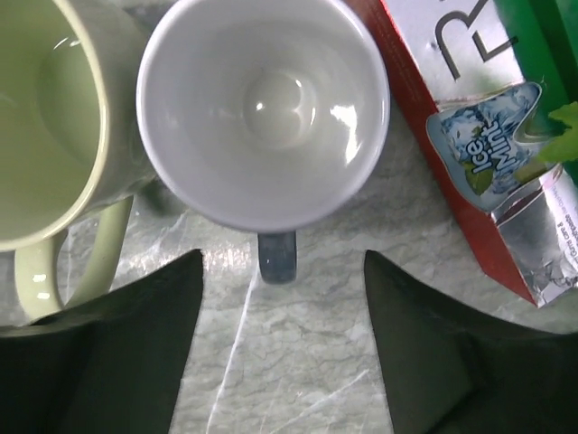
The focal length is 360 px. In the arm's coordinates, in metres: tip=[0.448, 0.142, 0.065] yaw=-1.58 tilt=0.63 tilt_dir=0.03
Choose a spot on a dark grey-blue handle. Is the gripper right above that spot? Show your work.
Dark grey-blue handle: pixel (277, 256)
Where the gripper would land: (282, 259)
Error right in the picture ≈ 0.000 m
Error up in the picture ≈ 0.009 m
Picture right, in the arm's axes = (cos(yaw), sin(yaw)) = (cos(-1.58), sin(-1.58)) = (-0.009, -1.000)
Picture up, in the arm's axes = (-sin(yaw), cos(yaw)) = (1.000, -0.009)
Move = error right × picture right + error up × picture up = 0.000 × (-0.009, -1.000) + 0.009 × (1.000, -0.009) = (0.009, 0.000) m
New position = tip + move = (0.448, 0.142) + (0.009, 0.000) = (0.457, 0.142) m
Length of the move = √(0.009² + 0.000²) = 0.009 m
Lined up (within 0.02 m)? 0.009 < 0.02, so yes
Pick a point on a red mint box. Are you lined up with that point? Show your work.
Red mint box: pixel (452, 136)
Where the gripper would land: (282, 259)
Error right in the picture ≈ 0.069 m
Error up in the picture ≈ 0.050 m
Picture right, in the arm's axes = (cos(yaw), sin(yaw)) = (cos(-1.58), sin(-1.58)) = (-0.009, -1.000)
Picture up, in the arm's axes = (-sin(yaw), cos(yaw)) = (1.000, -0.009)
Move = error right × picture right + error up × picture up = 0.069 × (-0.009, -1.000) + 0.050 × (1.000, -0.009) = (0.049, -0.069) m
New position = tip + move = (0.448, 0.142) + (0.049, -0.069) = (0.497, 0.073) m
Length of the move = √(0.049² + (-0.069)²) = 0.085 m
Lined up (within 0.02 m)? 0.085 ≥ 0.02, so no
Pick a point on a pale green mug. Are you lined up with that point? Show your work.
Pale green mug: pixel (54, 118)
Where the gripper would land: (282, 259)
Error right in the picture ≈ -0.117 m
Error up in the picture ≈ 0.059 m
Picture right, in the arm's axes = (cos(yaw), sin(yaw)) = (cos(-1.58), sin(-1.58)) = (-0.009, -1.000)
Picture up, in the arm's axes = (-sin(yaw), cos(yaw)) = (1.000, -0.009)
Move = error right × picture right + error up × picture up = -0.117 × (-0.009, -1.000) + 0.059 × (1.000, -0.009) = (0.060, 0.116) m
New position = tip + move = (0.448, 0.142) + (0.060, 0.116) = (0.508, 0.258) m
Length of the move = √(0.060² + 0.116²) = 0.131 m
Lined up (within 0.02 m)? 0.131 ≥ 0.02, so no
